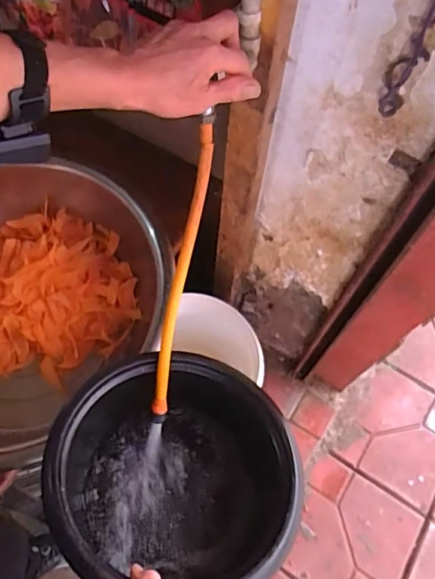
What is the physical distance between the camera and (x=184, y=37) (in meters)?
0.464

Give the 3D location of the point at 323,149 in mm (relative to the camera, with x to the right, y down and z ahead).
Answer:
(148, -202, 740)

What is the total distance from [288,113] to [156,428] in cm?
49.0

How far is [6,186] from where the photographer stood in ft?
3.141

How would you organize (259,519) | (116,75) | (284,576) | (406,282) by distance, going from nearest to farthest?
1. (116,75)
2. (259,519)
3. (406,282)
4. (284,576)

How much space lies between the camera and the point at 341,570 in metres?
1.252

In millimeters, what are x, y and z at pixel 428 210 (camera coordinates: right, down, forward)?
(269, -104, 682)

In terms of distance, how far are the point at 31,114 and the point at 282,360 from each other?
1.101 meters

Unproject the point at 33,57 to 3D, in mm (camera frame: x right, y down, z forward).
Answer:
(-144, -181, 384)

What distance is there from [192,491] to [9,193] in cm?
63.6

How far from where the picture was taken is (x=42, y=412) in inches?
35.27

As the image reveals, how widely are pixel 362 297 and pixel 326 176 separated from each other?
26.0cm

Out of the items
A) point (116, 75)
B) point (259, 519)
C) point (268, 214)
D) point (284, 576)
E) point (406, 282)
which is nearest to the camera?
point (116, 75)

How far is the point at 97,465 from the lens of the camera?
71.8 cm

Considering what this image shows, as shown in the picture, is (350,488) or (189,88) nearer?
(189,88)

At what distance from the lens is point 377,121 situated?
654mm

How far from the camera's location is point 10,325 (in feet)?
3.011

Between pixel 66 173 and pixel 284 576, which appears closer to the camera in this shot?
pixel 66 173

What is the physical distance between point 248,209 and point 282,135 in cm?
16.5

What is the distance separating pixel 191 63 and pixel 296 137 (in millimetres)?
332

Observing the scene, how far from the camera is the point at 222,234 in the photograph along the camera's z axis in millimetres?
987

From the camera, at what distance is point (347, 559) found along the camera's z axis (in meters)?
1.263
